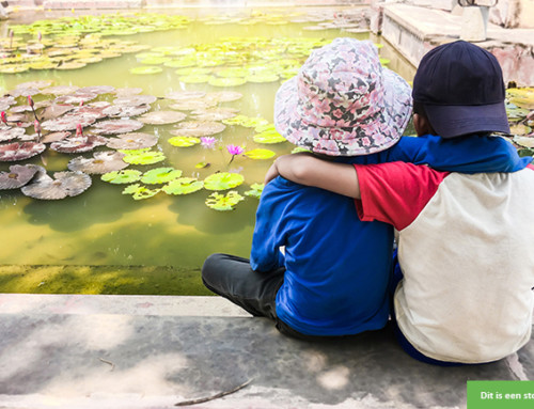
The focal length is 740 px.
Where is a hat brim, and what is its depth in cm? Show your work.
Pixel: (345, 136)
Edges: (275, 126), (409, 118)
Apparent span = sqrt((409 - 275)**2 + (126 - 118)**2) = 134 px
True span ~ 28.1 cm
Depth = focal length * true span / apparent span = 740 * 28.1 / 134 = 155.2 cm
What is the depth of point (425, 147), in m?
1.545
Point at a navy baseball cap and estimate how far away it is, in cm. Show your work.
Pixel: (461, 90)
Edges: (430, 50), (493, 131)
Apparent span = sqrt((493 - 430)**2 + (131 - 50)**2) = 103 px
True span ~ 20.4 cm
Depth = focal length * true span / apparent span = 740 * 20.4 / 103 = 146.6 cm
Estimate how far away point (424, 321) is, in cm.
159.0
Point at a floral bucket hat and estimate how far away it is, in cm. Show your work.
Pixel: (343, 101)
Edges: (275, 109), (410, 94)
Apparent span = sqrt((410 - 275)**2 + (109 - 94)**2) = 136 px
True span ~ 27.9 cm
Depth = focal length * true span / apparent span = 740 * 27.9 / 136 = 151.8 cm
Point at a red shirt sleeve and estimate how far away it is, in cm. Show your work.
Pixel: (395, 191)
Edges: (356, 200), (449, 173)
Apparent span = sqrt((449 - 356)**2 + (200 - 173)**2) = 97 px
True span ~ 19.5 cm
Depth = focal length * true span / apparent span = 740 * 19.5 / 97 = 148.8 cm
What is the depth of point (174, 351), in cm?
172.3
